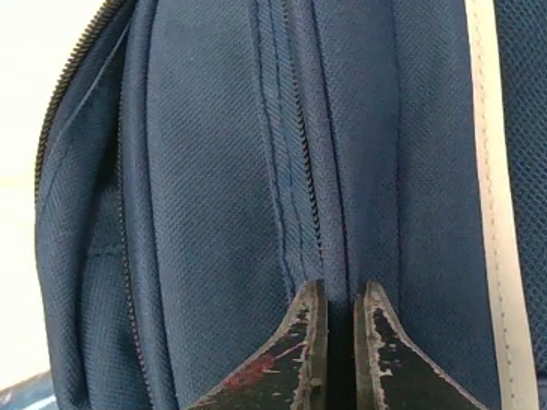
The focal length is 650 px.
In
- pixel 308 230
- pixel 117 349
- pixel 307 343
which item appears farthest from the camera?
pixel 117 349

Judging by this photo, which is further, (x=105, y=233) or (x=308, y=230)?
(x=105, y=233)

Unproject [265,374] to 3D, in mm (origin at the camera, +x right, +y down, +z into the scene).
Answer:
(-1, 24, 91)

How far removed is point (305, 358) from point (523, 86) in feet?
0.440

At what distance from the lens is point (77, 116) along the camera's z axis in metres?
0.183

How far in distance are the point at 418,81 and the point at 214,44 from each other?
55 millimetres

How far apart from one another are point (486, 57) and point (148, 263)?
106 mm

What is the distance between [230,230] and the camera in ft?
0.539

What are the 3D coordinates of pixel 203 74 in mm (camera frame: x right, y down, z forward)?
(-18, -34, 174)

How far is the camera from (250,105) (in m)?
0.169

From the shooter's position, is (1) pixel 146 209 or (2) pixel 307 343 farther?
(1) pixel 146 209

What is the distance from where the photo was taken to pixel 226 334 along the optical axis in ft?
0.525

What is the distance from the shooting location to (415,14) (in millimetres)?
175

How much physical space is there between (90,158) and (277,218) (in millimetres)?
56

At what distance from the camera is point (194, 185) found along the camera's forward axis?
167mm

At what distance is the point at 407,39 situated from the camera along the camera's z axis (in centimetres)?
17.4

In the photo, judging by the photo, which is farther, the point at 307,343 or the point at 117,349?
the point at 117,349

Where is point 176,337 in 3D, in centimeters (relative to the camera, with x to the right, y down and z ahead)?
(-2.2, 3.1, 16.0)

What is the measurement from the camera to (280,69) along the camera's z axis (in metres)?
0.166

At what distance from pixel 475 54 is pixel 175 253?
96mm

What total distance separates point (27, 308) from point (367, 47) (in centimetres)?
32.3

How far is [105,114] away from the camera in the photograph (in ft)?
0.607

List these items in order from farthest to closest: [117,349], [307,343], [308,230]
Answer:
[117,349]
[308,230]
[307,343]
